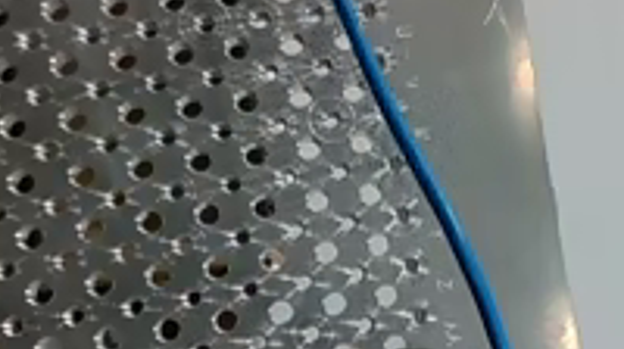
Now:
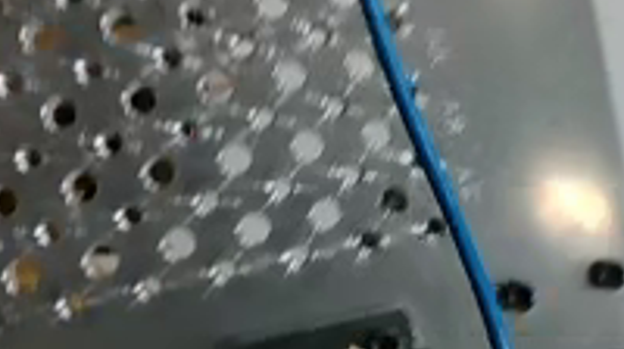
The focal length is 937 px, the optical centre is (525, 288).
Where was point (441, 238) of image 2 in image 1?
out of view
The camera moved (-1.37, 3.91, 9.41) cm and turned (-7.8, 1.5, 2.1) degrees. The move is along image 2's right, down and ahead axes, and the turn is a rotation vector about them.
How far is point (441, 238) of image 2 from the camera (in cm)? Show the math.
Same point in image 1: out of view, so can't triangulate
Estimated depth ≈ 27.2 cm
